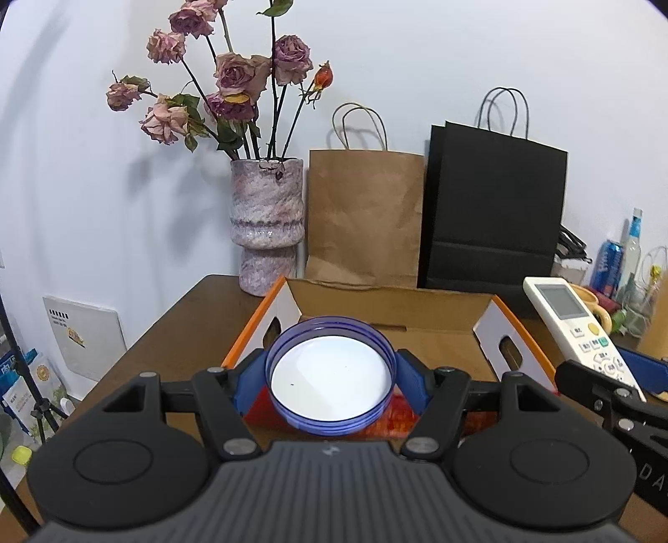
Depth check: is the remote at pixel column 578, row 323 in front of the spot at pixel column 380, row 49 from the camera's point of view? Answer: yes
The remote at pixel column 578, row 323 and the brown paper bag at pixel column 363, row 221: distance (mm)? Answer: around 428 mm
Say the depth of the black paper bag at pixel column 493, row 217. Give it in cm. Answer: around 47.3 cm
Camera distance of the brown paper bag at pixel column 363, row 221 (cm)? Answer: around 53.9 cm
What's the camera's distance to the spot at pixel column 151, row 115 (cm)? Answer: around 34.1 cm
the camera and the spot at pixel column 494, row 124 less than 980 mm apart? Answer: yes
